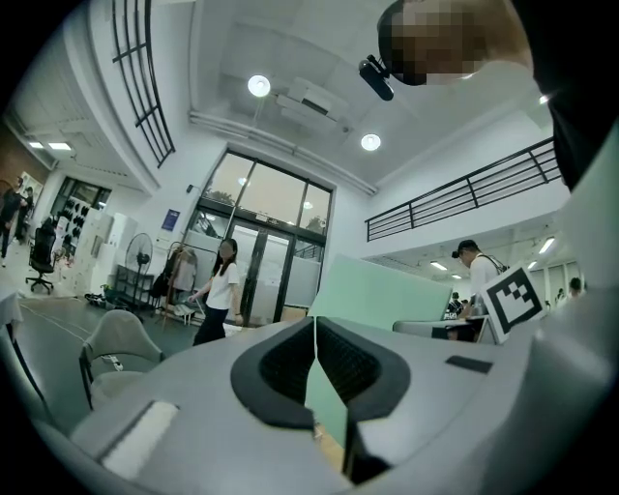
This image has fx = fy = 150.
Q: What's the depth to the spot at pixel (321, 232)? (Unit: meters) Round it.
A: It's roughly 4.03 m from the lens.
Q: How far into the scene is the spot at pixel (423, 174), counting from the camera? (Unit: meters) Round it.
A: Depth: 2.94 m.
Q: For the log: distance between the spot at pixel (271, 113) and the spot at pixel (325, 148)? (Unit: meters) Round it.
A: 1.91 m
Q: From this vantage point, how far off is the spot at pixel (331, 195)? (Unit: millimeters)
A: Somewhere near 4403 mm.
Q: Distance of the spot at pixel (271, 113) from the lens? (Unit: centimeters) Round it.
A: I'd estimate 317 cm.
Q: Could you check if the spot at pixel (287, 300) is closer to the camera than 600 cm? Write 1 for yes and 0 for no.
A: 1
